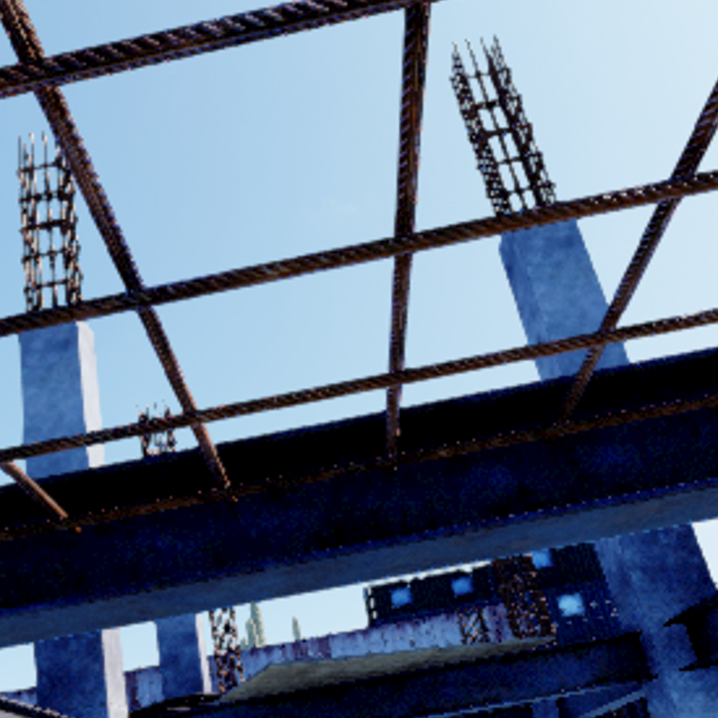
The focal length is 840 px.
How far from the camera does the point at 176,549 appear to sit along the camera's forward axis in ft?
7.44

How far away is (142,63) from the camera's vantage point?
977 millimetres

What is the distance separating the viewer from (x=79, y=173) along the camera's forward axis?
1.14 meters

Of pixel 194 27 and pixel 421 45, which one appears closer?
pixel 194 27

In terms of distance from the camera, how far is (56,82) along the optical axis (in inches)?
38.0

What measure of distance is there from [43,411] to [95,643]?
7.72 ft

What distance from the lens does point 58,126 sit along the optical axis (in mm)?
1068

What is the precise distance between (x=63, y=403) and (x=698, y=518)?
6552mm

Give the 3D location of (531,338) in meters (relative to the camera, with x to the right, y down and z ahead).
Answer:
(1.63, -0.14, 8.62)

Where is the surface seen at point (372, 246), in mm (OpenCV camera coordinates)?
(11, -170, 1391)

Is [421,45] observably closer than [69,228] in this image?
Yes

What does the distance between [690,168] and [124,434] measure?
3.78 ft

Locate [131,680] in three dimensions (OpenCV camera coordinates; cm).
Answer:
(-932, 1318, 3182)

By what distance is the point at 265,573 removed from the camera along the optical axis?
2120mm

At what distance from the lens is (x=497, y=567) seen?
487 inches

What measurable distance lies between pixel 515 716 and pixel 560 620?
23342mm

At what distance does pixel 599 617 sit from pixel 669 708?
86.2 ft

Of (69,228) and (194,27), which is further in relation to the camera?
(69,228)

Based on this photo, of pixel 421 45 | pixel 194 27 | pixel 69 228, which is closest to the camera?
pixel 194 27

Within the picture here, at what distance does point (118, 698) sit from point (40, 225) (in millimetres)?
5057

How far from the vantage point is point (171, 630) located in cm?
1152

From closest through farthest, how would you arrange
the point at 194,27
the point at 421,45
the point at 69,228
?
the point at 194,27, the point at 421,45, the point at 69,228

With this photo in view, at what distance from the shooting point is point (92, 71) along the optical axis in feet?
3.17
